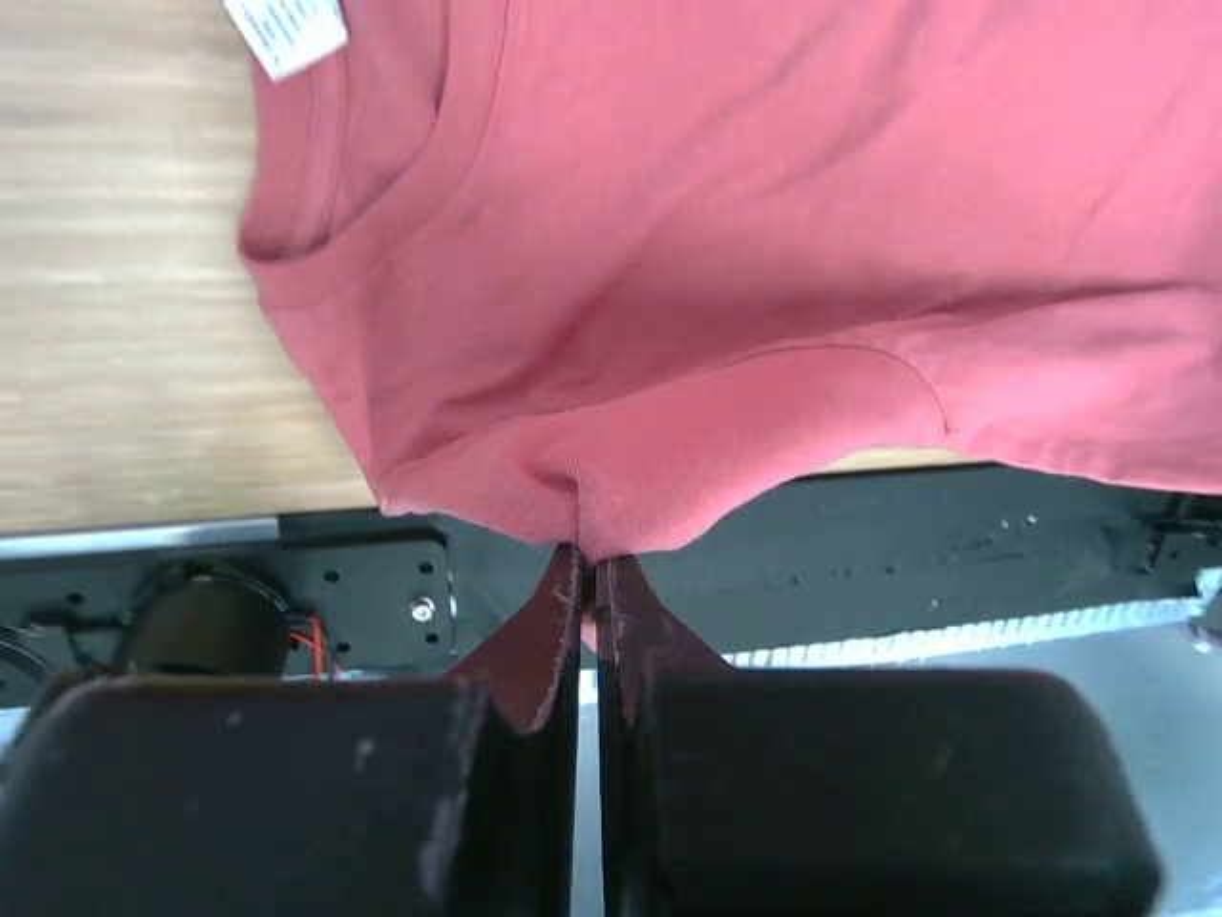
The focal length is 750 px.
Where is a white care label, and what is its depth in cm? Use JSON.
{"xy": [291, 37], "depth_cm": 23.7}
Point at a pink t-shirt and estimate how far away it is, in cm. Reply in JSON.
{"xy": [604, 266], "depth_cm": 29.7}
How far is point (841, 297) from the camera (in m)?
0.322
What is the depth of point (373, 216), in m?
0.270
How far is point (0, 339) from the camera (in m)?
0.262
